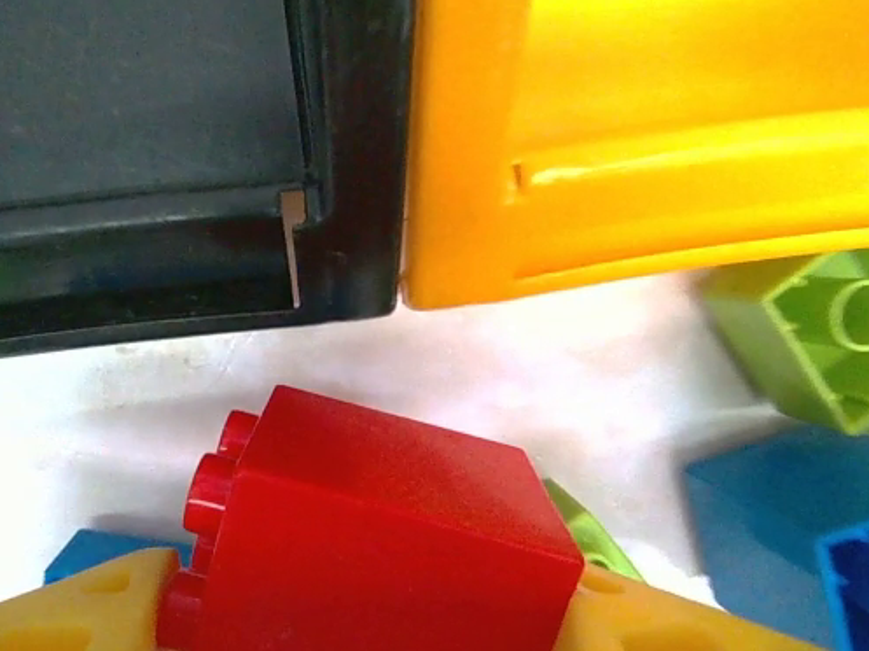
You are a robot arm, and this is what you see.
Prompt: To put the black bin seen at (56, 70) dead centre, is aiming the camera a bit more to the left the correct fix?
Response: yes

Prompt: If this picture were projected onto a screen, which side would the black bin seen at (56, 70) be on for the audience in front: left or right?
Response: left

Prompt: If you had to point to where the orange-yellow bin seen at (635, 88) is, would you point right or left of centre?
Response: right

